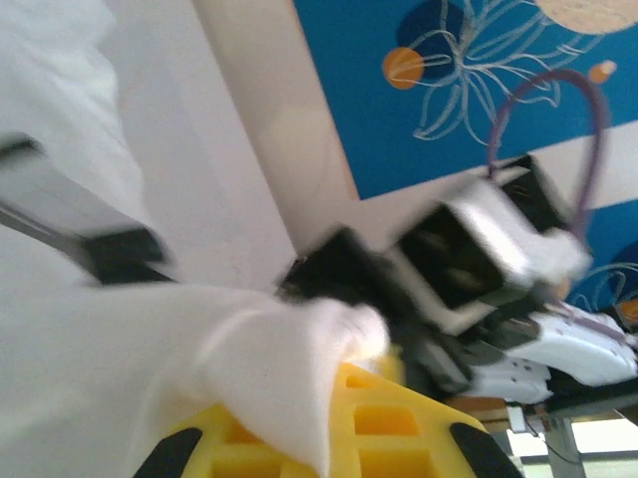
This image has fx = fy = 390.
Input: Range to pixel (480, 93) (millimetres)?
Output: 601 mm from the camera.
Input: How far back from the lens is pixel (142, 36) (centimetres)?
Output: Approximately 43.7 cm.
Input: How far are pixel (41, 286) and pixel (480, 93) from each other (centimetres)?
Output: They're about 61.0 cm apart.
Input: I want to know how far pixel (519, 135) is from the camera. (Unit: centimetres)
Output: Pixel (519, 135) sits about 61.4 cm away.
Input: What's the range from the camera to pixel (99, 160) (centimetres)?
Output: About 33.8 cm from the camera.
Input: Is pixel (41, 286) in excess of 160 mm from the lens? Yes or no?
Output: yes
